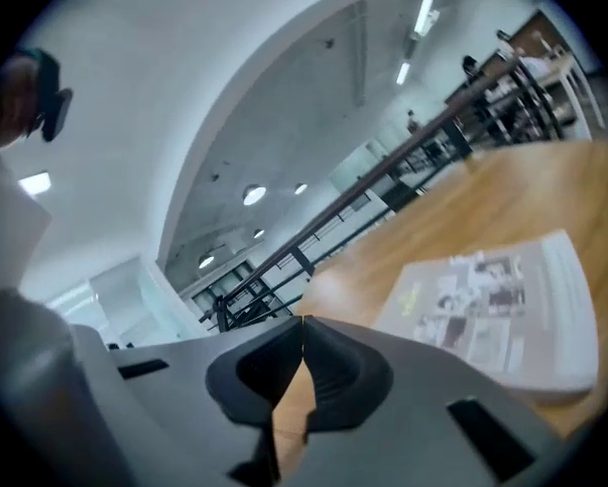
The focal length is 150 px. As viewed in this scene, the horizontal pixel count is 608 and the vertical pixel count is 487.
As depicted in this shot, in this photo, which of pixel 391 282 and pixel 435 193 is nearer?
pixel 391 282

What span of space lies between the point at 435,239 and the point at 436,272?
0.167 meters

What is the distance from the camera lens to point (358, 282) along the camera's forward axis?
0.419 metres

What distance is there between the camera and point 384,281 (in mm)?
337

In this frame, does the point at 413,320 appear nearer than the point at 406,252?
Yes

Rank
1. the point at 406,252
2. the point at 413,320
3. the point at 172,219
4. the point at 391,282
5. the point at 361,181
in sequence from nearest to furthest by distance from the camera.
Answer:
the point at 413,320 → the point at 391,282 → the point at 406,252 → the point at 361,181 → the point at 172,219

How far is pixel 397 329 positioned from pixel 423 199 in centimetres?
59.0

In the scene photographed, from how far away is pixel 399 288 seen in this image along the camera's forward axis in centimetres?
23.4

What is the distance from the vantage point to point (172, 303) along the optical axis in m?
1.729

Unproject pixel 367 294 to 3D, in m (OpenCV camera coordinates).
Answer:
(0.154, 0.125, 0.345)

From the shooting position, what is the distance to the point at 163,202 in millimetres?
1344

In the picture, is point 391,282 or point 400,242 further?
point 400,242

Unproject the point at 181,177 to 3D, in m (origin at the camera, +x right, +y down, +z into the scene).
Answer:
(-1.182, -0.638, 1.181)

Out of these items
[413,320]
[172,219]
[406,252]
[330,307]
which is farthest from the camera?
[172,219]

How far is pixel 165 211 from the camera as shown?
1372 mm

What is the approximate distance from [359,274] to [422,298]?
0.903 feet

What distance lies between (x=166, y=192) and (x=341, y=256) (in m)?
1.850

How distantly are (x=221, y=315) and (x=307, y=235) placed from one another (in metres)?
1.218

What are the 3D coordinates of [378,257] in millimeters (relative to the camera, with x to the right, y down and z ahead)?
(235, 45, 454)

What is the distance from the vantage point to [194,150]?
41.14 inches

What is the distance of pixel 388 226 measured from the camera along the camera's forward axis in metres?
0.596

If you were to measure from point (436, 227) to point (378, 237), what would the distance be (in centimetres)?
25.1

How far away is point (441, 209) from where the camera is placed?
0.374m
